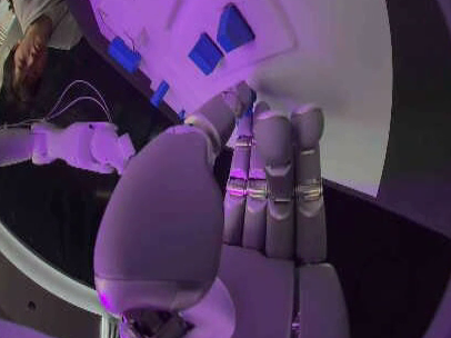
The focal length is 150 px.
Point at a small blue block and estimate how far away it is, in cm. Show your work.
Position in the image: (206, 53)
Endpoints: (195, 44), (216, 64)
Apparent size = sqrt((216 - 195)^2 + (64 - 44)^2) = 29 px
Physical size: about 2.0 cm
Distance from the camera = focal length * physical size / apparent size = 150 * 2.0 / 29 = 10.3 cm
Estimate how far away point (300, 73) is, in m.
0.085
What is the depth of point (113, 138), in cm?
33.6
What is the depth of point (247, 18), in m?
0.072
